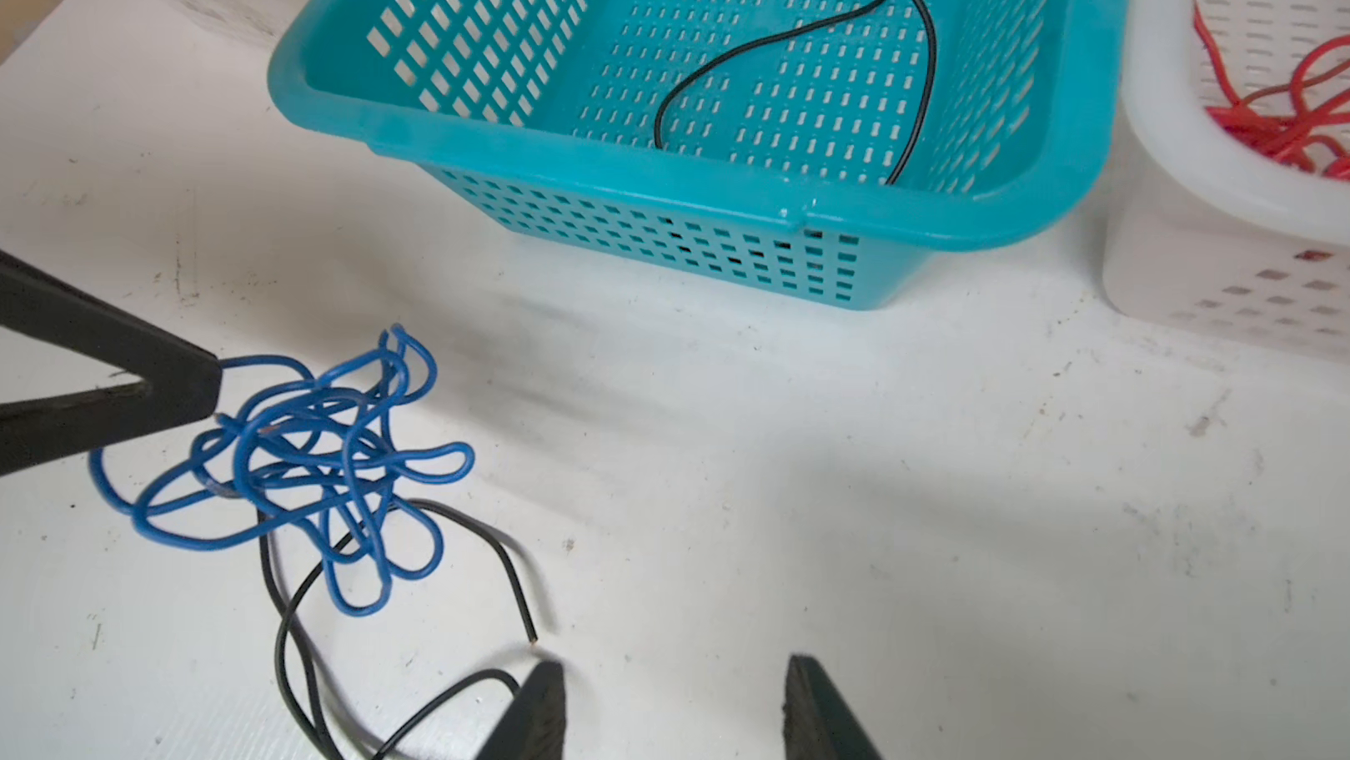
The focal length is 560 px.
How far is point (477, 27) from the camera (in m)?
0.263
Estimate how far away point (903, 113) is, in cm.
26.5
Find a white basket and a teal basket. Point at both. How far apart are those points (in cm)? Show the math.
White basket: pixel (1257, 251), depth ≈ 14.9 cm
Teal basket: pixel (495, 39), depth ≈ 27.4 cm
Offset in the image plane ≈ 27.0 cm
Depth offset = 27.4 − 14.9 = 12.5 cm
Total distance = √(offset in the image plane² + depth offset²) = √(27.0² + 12.5²) = 29.8 cm
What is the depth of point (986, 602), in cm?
19.0
